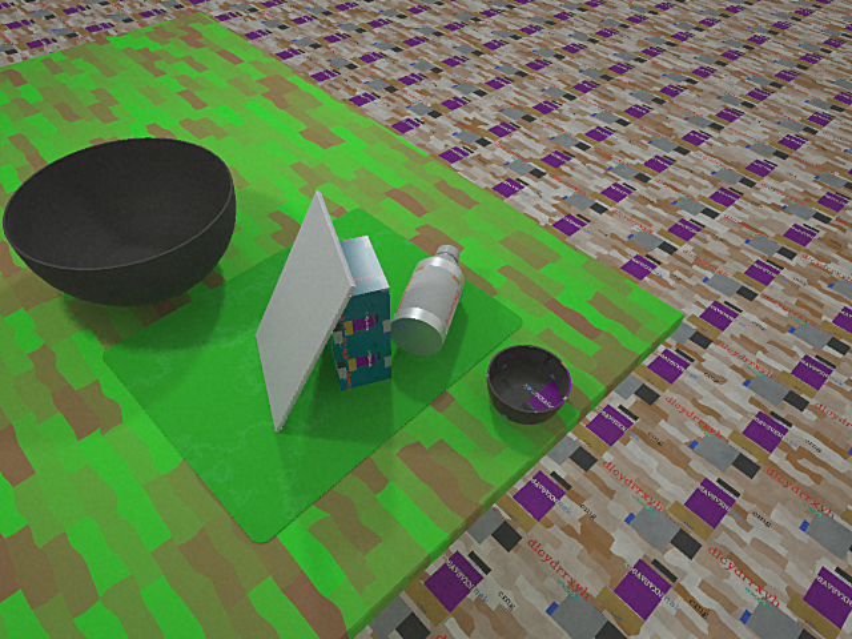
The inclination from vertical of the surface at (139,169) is 15°.
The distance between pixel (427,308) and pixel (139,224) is 0.42 metres.
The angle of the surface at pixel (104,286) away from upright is 9°.
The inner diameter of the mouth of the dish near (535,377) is 0.08 metres.
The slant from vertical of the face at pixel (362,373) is 0°.
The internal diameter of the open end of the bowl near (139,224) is 0.24 metres.
